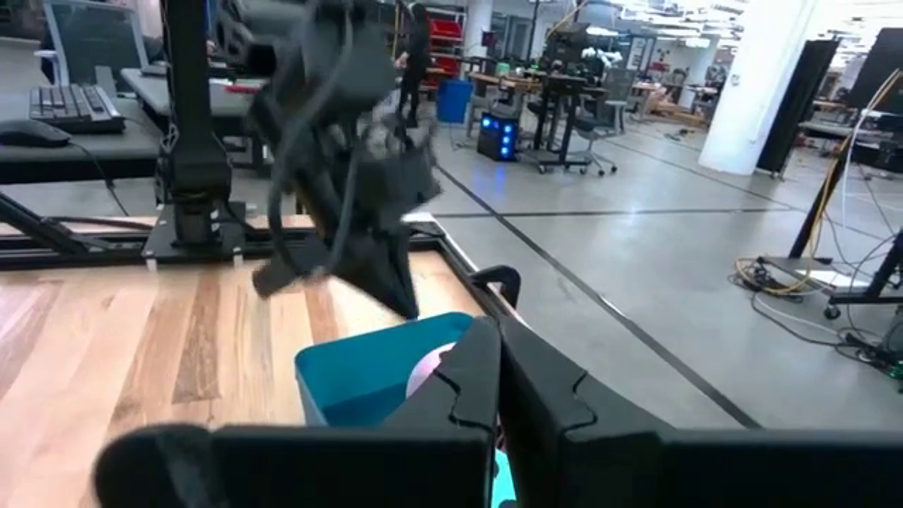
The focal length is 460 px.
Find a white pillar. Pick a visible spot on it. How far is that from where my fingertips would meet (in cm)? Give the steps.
Where the fingertips would meet: pixel (496, 333), depth: about 10.9 cm
White pillar: pixel (782, 33), depth: about 454.1 cm
Ahead = object depth - fingertip depth = 454.1 - 10.9 = 443.2 cm
Right of the fingertips: about 329.4 cm
Down from the fingertips: about -224.1 cm
Total distance = sqrt(ahead^2 + right^2 + down^2) = sqrt(443.2^2 + 329.4^2 + (-224.1)^2) = 595.9 cm
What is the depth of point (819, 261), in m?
3.015
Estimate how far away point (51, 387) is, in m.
0.410
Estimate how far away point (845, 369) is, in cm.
213.0
